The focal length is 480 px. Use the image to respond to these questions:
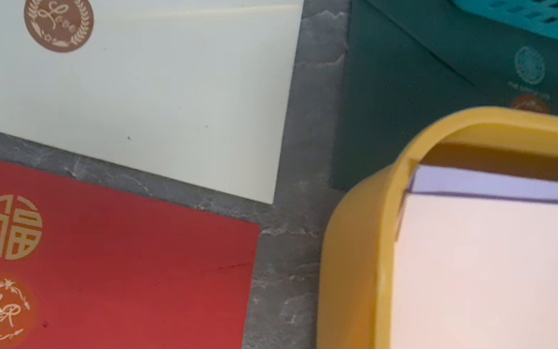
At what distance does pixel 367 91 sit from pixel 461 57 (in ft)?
0.196

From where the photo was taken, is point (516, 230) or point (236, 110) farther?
point (236, 110)

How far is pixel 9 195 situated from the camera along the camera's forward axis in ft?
0.594

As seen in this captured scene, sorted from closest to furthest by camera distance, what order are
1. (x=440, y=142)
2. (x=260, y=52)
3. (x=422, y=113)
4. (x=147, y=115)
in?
(x=440, y=142) → (x=147, y=115) → (x=260, y=52) → (x=422, y=113)

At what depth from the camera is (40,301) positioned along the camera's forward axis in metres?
0.177

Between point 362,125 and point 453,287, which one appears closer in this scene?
point 453,287

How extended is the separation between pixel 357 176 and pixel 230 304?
8.8 centimetres

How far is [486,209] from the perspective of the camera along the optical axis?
0.191 meters

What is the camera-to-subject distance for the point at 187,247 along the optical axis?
0.686 feet

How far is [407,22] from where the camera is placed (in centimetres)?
28.3

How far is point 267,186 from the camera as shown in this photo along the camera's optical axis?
230mm

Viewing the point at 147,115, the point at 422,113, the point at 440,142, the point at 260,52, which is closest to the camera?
the point at 440,142

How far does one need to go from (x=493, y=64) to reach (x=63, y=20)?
225 mm

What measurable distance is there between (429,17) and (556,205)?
126 mm

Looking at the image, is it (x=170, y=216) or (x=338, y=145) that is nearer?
(x=170, y=216)

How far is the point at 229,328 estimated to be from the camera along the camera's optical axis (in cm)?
21.0

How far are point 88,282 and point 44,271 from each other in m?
0.019

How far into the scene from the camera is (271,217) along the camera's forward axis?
0.231 meters

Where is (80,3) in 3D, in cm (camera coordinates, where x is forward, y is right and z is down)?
(21.1, -9.0, -7.1)

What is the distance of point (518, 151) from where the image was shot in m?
0.220

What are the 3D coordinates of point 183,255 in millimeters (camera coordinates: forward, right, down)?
(208, -44, 34)

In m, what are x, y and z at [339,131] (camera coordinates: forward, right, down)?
(0.254, 0.026, -0.018)
